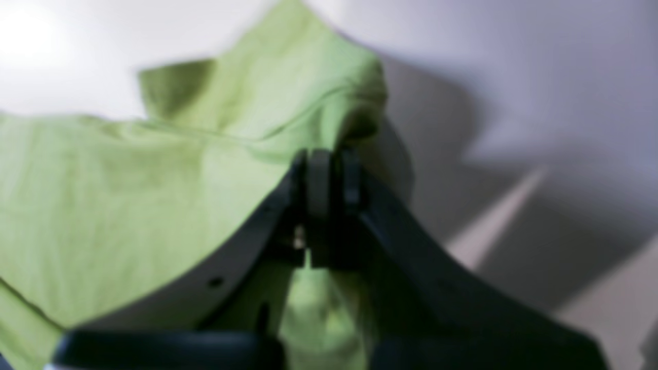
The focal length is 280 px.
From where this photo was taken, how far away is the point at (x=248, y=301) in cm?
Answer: 6.1
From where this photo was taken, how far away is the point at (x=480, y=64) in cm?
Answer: 14.5
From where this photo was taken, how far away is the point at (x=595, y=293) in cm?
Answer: 13.3
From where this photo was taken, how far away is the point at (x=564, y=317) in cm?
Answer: 13.6
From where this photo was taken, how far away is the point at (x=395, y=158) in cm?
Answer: 15.7
